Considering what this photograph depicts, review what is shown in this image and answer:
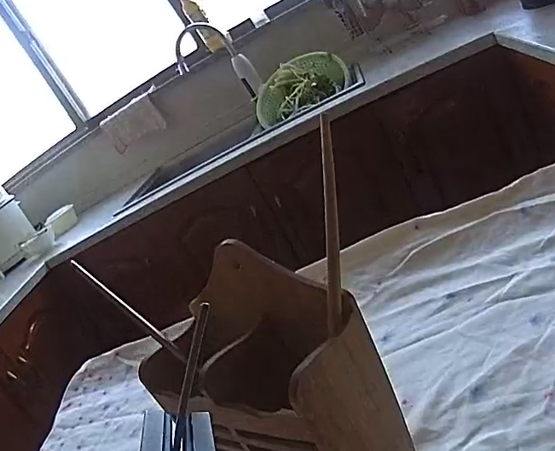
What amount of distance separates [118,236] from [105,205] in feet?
1.242

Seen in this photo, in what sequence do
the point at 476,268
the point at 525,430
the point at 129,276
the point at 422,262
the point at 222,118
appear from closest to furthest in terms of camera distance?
the point at 525,430 < the point at 476,268 < the point at 422,262 < the point at 129,276 < the point at 222,118

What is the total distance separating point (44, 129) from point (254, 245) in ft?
4.195

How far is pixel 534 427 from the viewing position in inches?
11.72

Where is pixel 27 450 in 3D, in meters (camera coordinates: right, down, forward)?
(-0.631, 0.578, 1.152)

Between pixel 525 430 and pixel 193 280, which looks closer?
pixel 525 430

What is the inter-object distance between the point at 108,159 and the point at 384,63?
1124 mm

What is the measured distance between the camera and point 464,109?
3.917 ft

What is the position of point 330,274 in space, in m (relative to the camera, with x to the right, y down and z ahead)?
(0.028, 0.025, 0.275)

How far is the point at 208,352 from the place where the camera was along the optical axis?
36.8 centimetres

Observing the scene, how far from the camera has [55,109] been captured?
2.087 m

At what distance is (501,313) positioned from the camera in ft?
1.353

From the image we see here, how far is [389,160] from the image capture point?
1.278 m

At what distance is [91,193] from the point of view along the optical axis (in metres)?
2.009

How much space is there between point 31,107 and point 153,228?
112.4cm

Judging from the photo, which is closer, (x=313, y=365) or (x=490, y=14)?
(x=313, y=365)

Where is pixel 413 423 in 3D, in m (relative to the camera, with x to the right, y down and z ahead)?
(0.104, 0.140, 0.358)

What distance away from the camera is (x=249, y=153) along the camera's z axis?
1.301 meters

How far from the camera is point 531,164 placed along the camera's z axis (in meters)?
1.216

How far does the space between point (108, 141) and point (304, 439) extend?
1835mm

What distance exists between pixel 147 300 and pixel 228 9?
1.064 m

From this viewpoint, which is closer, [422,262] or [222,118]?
[422,262]

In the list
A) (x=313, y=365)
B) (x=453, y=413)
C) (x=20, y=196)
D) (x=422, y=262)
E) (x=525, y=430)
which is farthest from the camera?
(x=20, y=196)
